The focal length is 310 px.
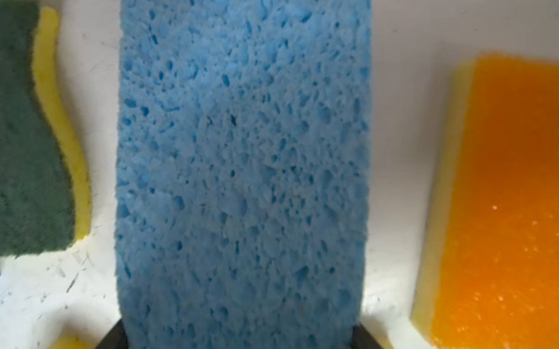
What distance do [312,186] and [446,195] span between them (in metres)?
0.08

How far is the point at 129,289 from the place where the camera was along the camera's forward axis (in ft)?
0.28

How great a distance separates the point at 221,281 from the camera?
87 mm

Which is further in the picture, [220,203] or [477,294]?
[477,294]

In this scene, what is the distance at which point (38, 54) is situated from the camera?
0.13 metres

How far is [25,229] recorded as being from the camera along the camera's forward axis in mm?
128

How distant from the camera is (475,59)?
0.497 feet

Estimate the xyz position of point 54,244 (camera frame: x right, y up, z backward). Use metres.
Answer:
(-0.102, -0.030, -0.129)

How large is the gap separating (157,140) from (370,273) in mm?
119

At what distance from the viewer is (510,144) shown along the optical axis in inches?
5.34

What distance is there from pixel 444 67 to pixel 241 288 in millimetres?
132

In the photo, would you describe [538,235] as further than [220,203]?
Yes

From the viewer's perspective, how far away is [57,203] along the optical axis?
126mm

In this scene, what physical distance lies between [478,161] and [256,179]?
0.327ft

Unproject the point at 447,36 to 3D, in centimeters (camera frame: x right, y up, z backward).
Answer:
(7.6, 6.0, -15.0)

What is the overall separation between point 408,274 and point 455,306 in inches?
0.85

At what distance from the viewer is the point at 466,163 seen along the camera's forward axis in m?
0.14

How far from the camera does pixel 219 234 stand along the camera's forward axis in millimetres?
86

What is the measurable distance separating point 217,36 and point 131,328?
82 mm

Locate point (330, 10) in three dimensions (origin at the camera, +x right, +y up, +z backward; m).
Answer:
(0.014, 0.044, -0.090)

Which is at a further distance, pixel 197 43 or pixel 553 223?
pixel 553 223
